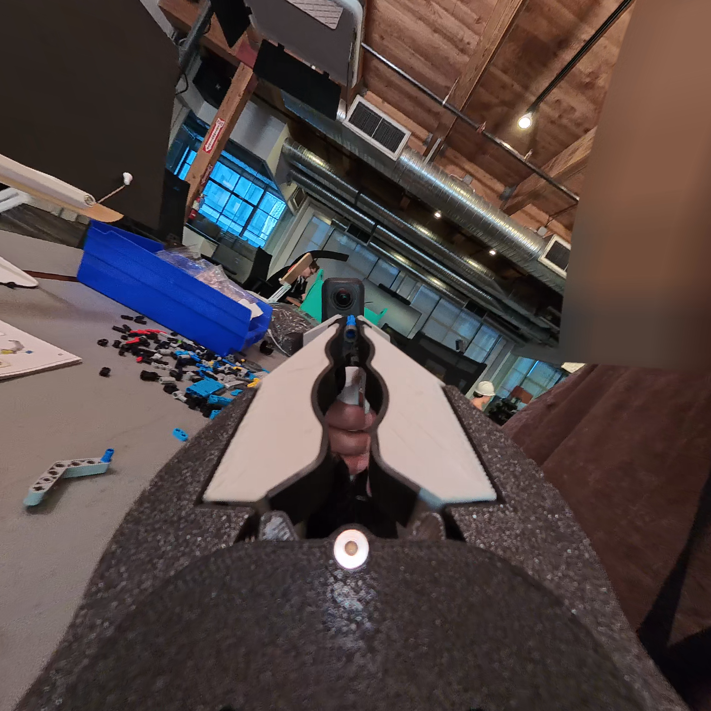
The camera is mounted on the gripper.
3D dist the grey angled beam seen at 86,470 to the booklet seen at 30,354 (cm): 16.0
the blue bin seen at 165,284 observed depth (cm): 49.5
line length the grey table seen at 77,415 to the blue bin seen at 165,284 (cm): 31.8
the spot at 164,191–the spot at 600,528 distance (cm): 199.4
